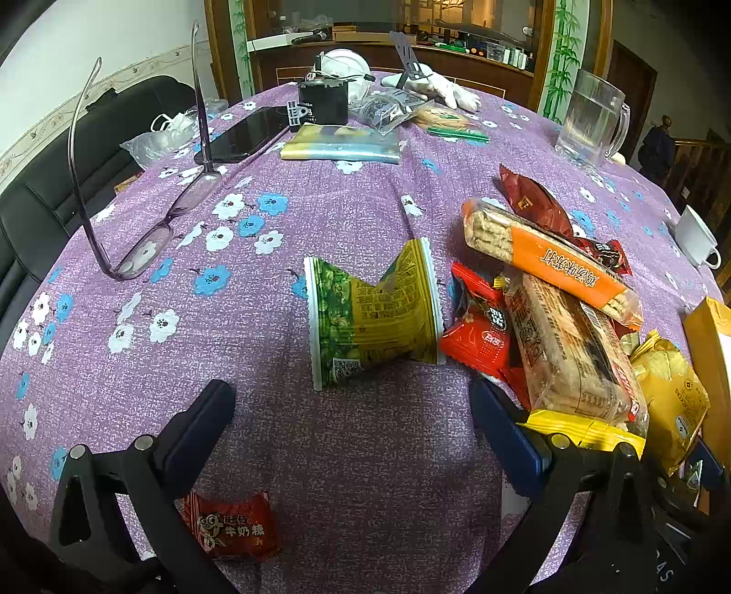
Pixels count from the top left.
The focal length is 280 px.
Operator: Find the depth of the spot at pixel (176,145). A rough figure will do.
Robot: 69 centimeters
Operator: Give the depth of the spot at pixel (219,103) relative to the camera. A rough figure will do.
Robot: 78 centimeters
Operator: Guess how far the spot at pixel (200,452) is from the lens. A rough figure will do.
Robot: 7 centimeters
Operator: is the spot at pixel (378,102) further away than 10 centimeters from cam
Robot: yes
